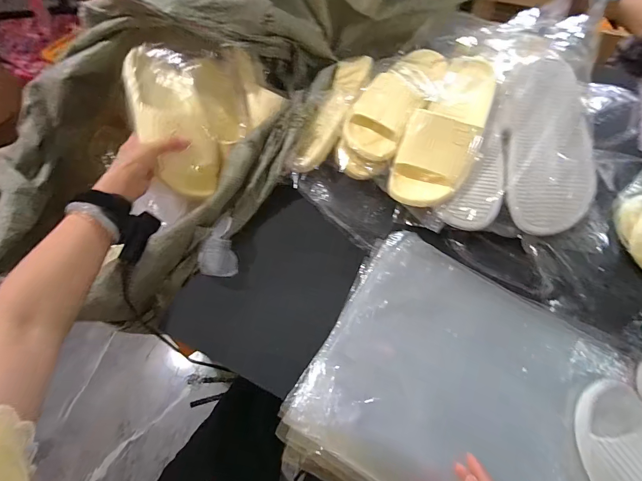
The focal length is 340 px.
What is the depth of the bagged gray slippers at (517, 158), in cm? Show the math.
Opposite edges: (540, 58), (539, 235)
Physical size parallel to the image plane ≈ 26.9 cm
Size in pixels = √((540 - 539)² + (235 - 58)²) = 177 px
Depth = focal length · physical size / size in pixels = 340 · 26.9 / 177 = 51.7 cm
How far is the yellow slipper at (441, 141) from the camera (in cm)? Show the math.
Opposite edges: (473, 58), (416, 206)
Physical size parallel to the image plane ≈ 23.1 cm
Size in pixels = √((473 - 416)² + (206 - 58)²) = 159 px
Depth = focal length · physical size / size in pixels = 340 · 23.1 / 159 = 49.4 cm
